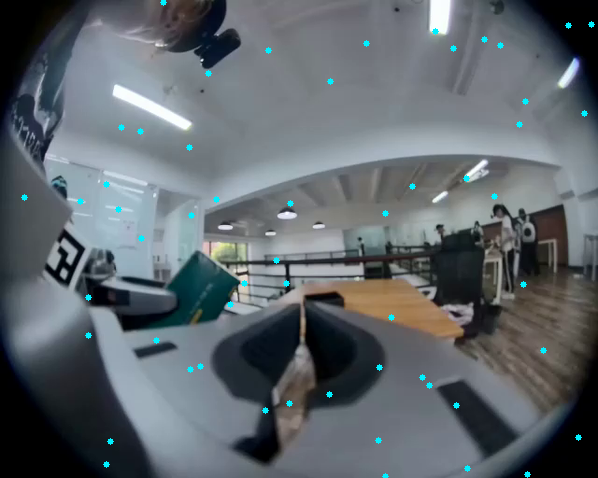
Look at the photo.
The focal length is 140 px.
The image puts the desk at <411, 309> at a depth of 0.58 meters.
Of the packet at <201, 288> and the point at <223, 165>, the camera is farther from the point at <223, 165>.
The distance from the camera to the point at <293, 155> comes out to 2.05 meters.
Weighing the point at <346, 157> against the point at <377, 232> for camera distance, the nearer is the point at <346, 157>.
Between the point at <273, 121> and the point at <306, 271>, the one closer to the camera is the point at <273, 121>.
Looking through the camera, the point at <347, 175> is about 4.81 meters away.
